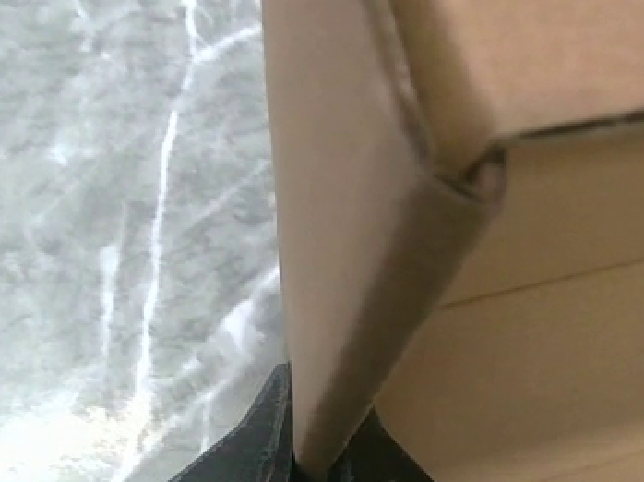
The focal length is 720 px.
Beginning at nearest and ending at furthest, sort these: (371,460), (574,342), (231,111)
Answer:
1. (371,460)
2. (574,342)
3. (231,111)

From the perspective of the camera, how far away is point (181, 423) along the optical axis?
0.21 metres

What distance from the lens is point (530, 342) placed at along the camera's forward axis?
0.732ft

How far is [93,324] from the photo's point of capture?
0.21 meters

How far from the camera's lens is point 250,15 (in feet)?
0.85

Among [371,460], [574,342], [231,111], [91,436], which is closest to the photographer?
[371,460]

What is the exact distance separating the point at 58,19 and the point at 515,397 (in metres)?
0.19

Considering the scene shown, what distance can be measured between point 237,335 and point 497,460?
8.7cm

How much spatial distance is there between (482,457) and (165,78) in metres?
0.16

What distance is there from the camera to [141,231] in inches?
8.88

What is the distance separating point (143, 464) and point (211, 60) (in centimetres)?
13.4

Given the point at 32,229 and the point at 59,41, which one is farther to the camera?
the point at 59,41

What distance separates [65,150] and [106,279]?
4.4 cm

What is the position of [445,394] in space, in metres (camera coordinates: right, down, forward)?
(0.037, 0.046, 0.215)

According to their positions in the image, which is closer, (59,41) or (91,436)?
(91,436)

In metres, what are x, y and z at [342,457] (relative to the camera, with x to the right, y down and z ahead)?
(0.003, 0.029, 0.094)

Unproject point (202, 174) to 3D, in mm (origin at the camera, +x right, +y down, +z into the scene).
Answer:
(-38, -21, 236)

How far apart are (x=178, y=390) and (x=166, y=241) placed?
4.6cm

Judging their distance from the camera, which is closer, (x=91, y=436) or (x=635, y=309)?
(x=91, y=436)

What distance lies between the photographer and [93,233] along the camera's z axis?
0.732 ft

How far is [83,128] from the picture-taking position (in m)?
0.23

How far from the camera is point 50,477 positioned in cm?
19.7

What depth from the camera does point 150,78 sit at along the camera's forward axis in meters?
0.24
